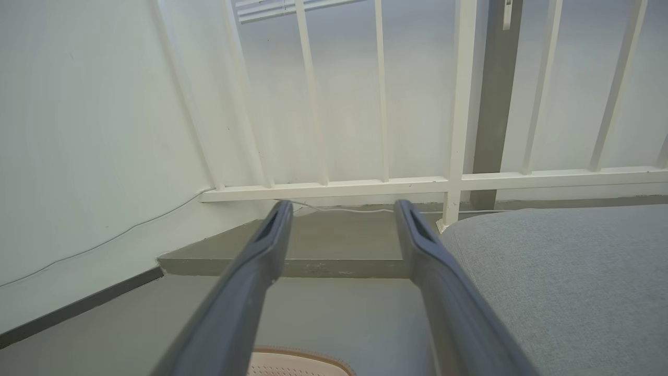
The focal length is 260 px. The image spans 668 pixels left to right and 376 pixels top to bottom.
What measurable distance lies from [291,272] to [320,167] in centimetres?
34.8

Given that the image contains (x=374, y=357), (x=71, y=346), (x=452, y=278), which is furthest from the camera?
(x=71, y=346)

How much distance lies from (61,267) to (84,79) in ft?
1.81

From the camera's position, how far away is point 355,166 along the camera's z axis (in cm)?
104.8

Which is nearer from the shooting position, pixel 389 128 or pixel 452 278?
pixel 452 278

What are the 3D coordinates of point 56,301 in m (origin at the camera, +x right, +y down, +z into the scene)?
(-0.856, 0.349, 0.738)

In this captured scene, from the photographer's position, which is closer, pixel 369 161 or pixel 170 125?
pixel 170 125

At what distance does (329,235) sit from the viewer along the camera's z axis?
89.1 cm

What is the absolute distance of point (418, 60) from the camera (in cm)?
85.2

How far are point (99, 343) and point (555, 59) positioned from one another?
1.45 metres

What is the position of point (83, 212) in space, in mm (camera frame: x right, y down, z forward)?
(-734, 73, 722)

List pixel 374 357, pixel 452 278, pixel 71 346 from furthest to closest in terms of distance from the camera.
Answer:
pixel 71 346 > pixel 374 357 > pixel 452 278

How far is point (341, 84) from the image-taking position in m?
0.92

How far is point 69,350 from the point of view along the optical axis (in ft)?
2.15

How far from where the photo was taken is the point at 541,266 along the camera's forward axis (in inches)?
12.12

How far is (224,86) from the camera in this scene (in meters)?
0.86

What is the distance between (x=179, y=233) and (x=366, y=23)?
3.164 feet

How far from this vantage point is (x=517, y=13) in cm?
67.9

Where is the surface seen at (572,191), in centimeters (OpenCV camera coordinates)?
(85.3, 1.5, 88.3)

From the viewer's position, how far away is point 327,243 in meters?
0.85

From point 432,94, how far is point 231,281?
973 mm

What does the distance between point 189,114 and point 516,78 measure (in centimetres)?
104.6

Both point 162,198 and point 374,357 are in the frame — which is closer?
point 374,357
